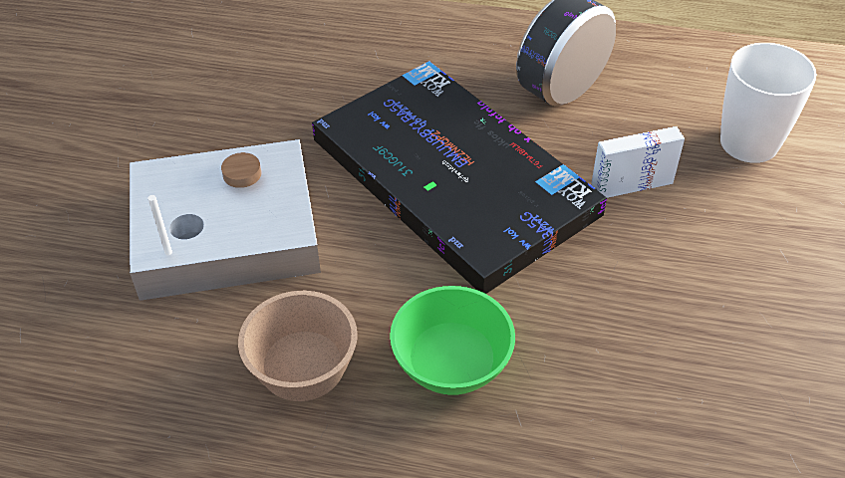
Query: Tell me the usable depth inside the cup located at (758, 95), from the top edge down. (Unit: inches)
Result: 2.8 inches
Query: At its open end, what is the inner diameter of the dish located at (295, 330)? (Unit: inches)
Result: 2.6 inches
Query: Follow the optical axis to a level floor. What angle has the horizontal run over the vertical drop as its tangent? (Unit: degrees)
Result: 41°
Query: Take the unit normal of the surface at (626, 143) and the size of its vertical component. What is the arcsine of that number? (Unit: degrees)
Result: 89°
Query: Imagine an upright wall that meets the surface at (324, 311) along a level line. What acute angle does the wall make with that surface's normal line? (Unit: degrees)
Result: 73°
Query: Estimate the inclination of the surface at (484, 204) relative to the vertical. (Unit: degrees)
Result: 90°
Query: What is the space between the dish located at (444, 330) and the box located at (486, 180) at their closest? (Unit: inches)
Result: 0.7 inches
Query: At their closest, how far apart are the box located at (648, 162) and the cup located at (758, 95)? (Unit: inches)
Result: 1.9 inches
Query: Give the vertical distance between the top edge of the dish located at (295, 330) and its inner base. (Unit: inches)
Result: 1.1 inches
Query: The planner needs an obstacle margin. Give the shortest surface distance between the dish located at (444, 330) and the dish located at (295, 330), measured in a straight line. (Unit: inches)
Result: 0.8 inches
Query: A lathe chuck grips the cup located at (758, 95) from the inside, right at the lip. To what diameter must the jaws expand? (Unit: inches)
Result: 2.2 inches
